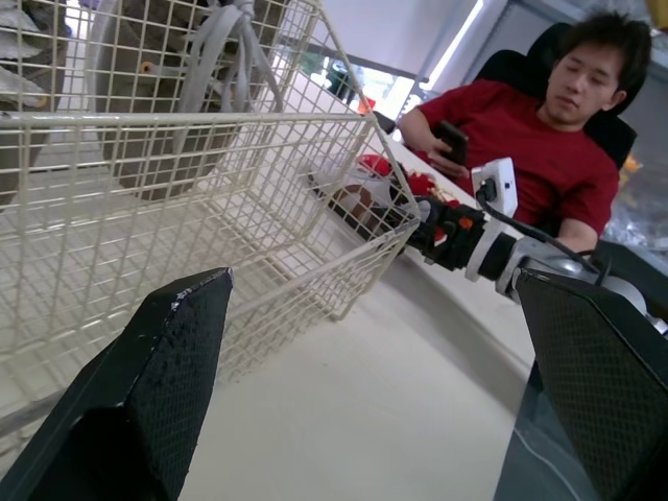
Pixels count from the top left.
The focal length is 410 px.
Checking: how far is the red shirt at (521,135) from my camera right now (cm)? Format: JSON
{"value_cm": 101.0}
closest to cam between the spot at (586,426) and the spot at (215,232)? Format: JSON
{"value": "spot at (586,426)"}
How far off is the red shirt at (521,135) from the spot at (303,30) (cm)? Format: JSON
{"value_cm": 84.7}
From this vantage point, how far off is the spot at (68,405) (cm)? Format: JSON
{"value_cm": 5.7}
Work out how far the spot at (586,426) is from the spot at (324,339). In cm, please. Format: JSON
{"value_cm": 28.7}
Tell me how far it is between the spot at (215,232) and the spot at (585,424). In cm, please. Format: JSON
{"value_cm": 33.8}
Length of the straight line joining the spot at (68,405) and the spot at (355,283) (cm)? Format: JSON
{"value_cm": 31.5}
